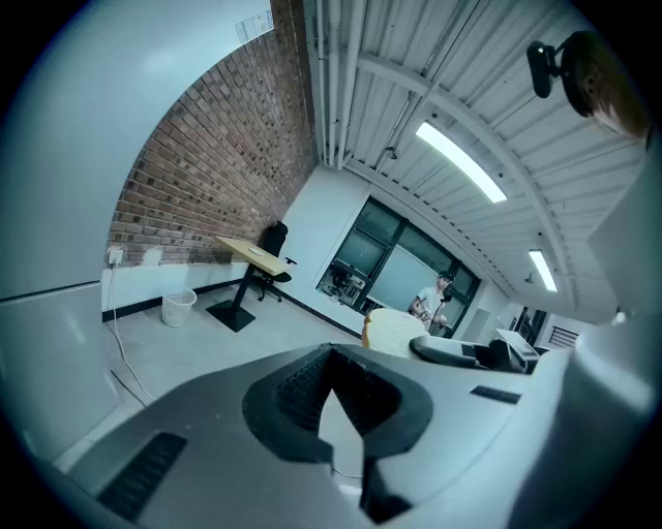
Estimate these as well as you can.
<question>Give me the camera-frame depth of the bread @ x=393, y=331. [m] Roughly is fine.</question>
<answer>Looks like 0.19 meters.</answer>
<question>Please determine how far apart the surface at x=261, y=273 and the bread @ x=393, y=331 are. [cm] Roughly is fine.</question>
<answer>It comes to 270 centimeters.</answer>
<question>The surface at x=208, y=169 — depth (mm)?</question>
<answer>Close to 875 millimeters.</answer>
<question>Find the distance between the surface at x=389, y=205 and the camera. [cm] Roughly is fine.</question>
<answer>313 centimeters, roughly.</answer>
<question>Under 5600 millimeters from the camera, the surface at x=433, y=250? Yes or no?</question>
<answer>Yes</answer>
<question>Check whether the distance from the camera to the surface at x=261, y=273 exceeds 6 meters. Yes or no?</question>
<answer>No</answer>
